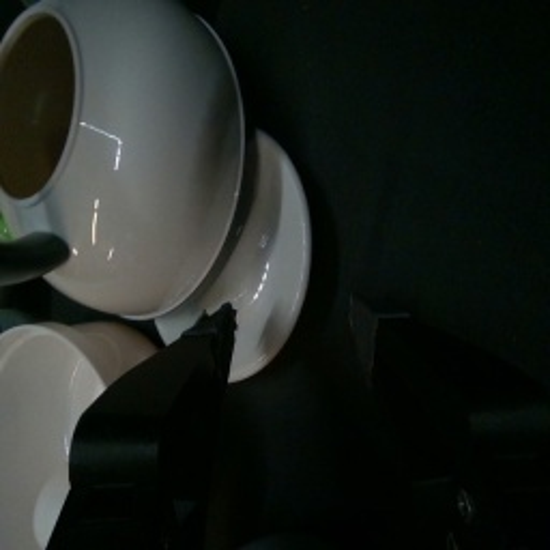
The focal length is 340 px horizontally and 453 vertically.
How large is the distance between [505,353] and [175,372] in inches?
5.42

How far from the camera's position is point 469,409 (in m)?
0.071

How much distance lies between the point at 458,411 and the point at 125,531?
71 millimetres

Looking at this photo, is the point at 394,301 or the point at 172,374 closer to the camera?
the point at 172,374

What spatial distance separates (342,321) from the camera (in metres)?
0.167

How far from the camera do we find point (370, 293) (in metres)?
0.163

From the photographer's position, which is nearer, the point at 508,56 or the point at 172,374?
the point at 172,374

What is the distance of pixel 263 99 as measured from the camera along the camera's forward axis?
180 mm

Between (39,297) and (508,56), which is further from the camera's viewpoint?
(39,297)

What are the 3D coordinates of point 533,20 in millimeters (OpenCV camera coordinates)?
(108, -80, 140)

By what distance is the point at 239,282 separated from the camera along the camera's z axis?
0.170 m

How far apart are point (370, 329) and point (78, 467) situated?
0.094 m

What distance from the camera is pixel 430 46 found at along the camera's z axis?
0.503 ft

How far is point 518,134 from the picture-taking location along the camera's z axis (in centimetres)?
14.2

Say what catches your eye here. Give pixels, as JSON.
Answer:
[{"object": "small plate", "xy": [273, 254]}, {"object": "white pot", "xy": [119, 151]}]

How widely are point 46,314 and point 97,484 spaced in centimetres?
20.6

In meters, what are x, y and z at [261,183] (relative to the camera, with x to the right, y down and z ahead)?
(-0.008, -0.032, 0.162)

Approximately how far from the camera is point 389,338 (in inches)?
4.21
